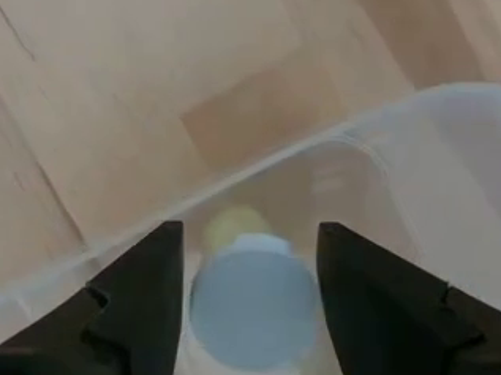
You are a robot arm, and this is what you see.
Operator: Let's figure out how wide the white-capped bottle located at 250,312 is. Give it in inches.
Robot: 1.0
